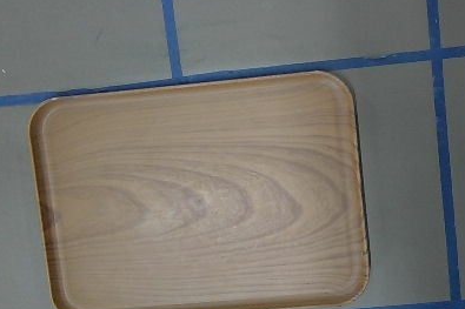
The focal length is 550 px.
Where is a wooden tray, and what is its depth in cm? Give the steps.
Position in the image: (206, 197)
Edge pixels: (42, 217), (360, 184)
Apparent size = sqrt((360 - 42)^2 + (217 - 184)^2) = 320 px
True size: about 31.1 cm
Depth = focal length * true size / apparent size = 550 * 31.1 / 320 = 53.5 cm
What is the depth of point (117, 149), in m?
0.526
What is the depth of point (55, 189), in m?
0.532
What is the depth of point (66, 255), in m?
0.537
